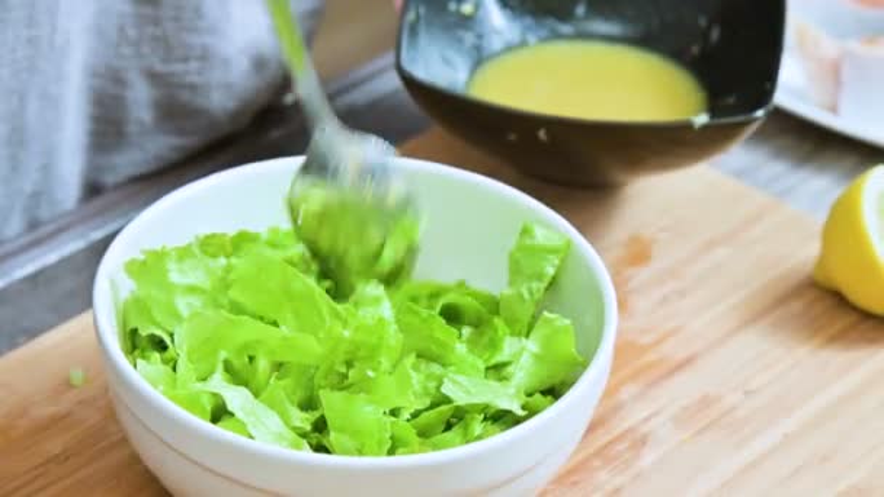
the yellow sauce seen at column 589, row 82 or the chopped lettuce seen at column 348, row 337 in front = the chopped lettuce
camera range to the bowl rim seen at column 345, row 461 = 61 cm
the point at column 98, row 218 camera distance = 84 cm
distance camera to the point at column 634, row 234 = 82 cm
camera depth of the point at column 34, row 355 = 74 cm
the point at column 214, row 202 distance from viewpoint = 74 cm
